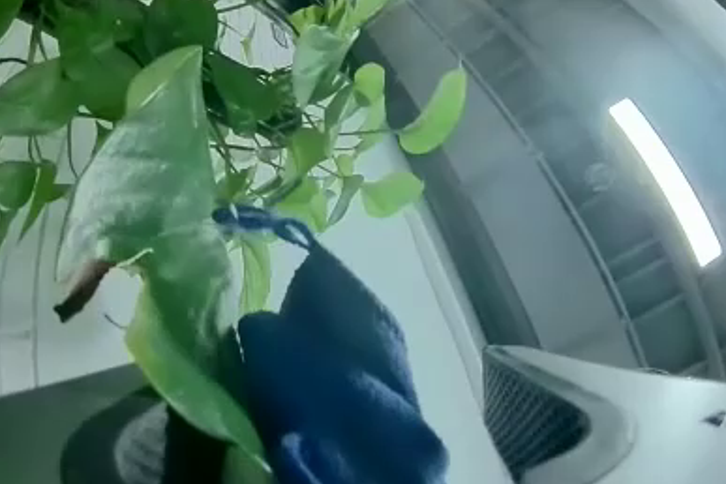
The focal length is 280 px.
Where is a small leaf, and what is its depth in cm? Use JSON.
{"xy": [394, 192], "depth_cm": 49.5}
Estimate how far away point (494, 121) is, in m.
2.095
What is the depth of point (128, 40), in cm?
23.2
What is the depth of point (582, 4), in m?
2.034
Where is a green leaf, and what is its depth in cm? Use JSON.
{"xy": [436, 122], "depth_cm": 44.0}
